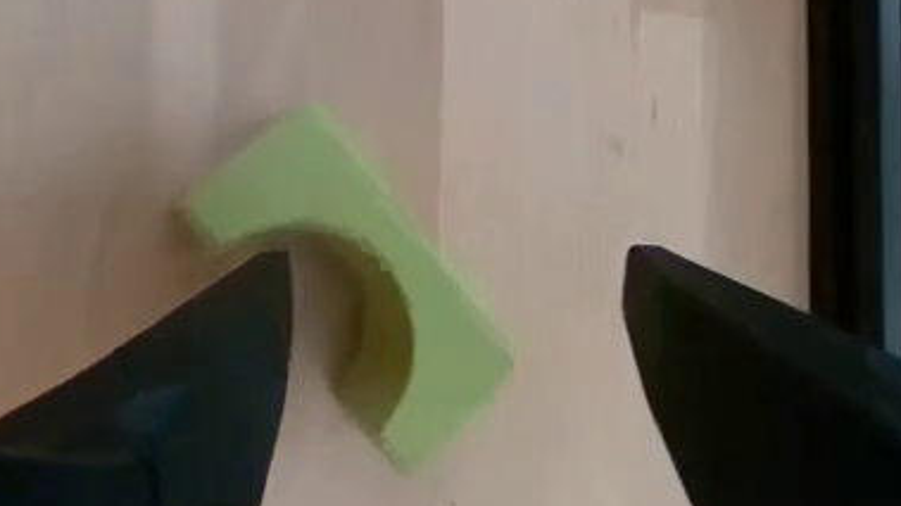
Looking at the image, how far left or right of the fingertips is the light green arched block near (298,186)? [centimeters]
2.5cm left
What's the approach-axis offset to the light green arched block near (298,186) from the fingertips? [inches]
1.0in
